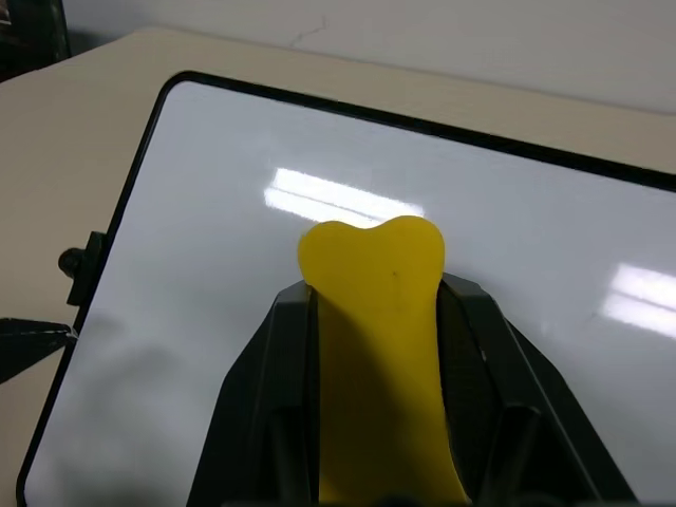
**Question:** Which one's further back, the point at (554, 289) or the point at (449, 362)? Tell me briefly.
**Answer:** The point at (554, 289).

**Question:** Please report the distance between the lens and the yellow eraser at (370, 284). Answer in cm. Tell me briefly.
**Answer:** About 8.9 cm from the camera.

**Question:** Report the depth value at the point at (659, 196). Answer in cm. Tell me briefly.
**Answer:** Depth: 11.9 cm.

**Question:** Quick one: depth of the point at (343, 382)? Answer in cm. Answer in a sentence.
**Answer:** I'd estimate 8.8 cm.

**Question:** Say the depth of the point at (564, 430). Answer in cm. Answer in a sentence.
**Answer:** It's about 5.9 cm away.

